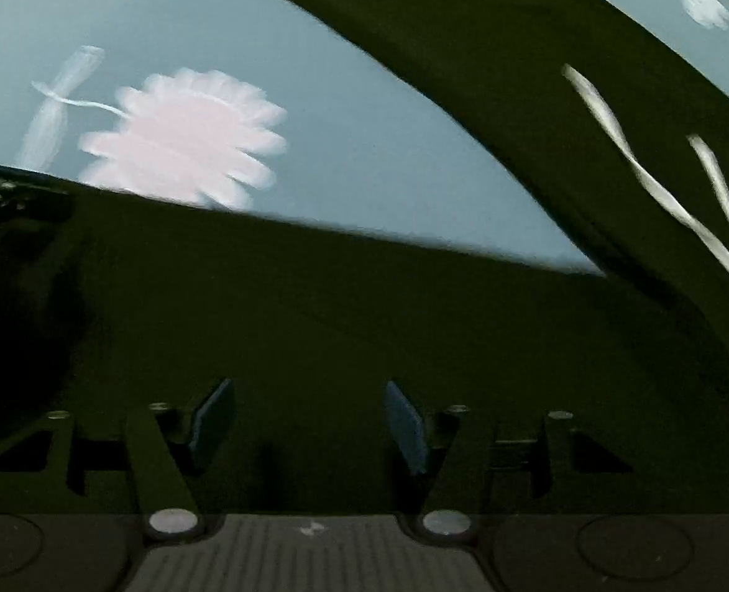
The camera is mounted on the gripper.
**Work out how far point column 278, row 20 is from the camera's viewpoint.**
That's 326 mm.

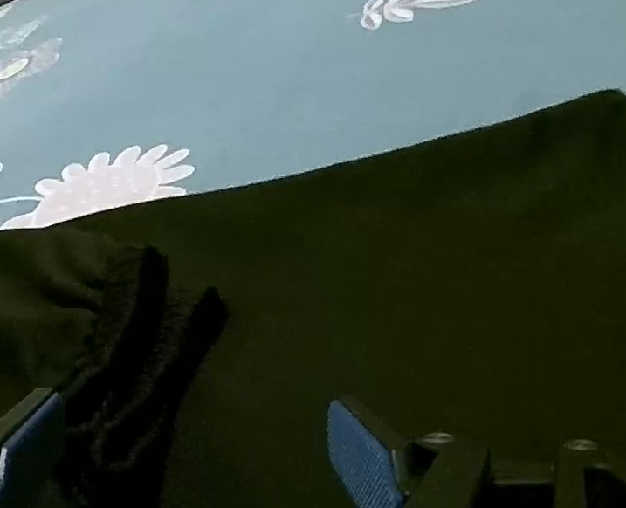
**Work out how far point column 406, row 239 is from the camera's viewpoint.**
That's 279 mm.

